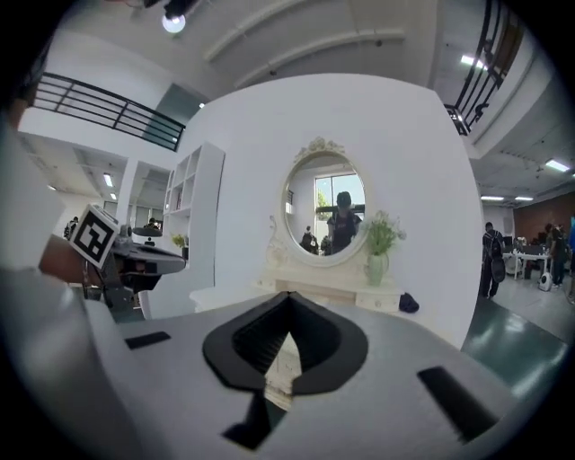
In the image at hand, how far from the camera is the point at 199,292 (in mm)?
549

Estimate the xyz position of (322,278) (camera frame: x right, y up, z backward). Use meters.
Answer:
(0.157, -0.253, -0.601)

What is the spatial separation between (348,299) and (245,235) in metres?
0.753

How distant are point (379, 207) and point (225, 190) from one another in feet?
3.849

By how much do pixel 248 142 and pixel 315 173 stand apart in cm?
72.9

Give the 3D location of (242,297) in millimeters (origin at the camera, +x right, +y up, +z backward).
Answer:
(-219, -334, -558)

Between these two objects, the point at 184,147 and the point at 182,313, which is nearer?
the point at 182,313

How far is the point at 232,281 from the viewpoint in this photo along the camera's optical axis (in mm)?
974

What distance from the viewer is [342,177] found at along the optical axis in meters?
0.673

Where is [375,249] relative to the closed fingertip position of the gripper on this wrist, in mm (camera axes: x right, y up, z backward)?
(347, -41, -368)

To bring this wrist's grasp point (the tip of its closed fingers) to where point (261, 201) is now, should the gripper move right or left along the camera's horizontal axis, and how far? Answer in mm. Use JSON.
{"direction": "left", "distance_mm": 182}

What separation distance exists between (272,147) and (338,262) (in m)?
0.875

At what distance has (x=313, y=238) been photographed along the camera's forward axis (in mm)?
722

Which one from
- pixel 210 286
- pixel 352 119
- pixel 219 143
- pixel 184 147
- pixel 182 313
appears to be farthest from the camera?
pixel 184 147

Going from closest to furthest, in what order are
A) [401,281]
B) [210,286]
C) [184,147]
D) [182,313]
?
[401,281]
[182,313]
[210,286]
[184,147]

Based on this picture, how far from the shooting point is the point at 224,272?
1.033m

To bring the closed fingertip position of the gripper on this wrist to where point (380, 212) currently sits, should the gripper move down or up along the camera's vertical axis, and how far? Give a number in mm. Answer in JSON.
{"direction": "up", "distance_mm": 113}

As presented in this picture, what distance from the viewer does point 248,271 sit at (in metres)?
0.898

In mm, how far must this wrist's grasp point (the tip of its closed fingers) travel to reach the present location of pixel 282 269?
662

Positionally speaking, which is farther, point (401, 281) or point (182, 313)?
point (182, 313)

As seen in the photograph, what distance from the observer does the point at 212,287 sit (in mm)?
1073

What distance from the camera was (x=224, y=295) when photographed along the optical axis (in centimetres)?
56.6

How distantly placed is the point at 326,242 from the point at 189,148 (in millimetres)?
2686

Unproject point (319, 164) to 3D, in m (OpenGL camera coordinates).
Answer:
(0.173, 0.356, -0.740)

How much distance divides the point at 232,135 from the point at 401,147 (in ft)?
4.787

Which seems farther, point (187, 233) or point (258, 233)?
point (187, 233)

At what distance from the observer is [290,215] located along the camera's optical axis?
79.6 centimetres
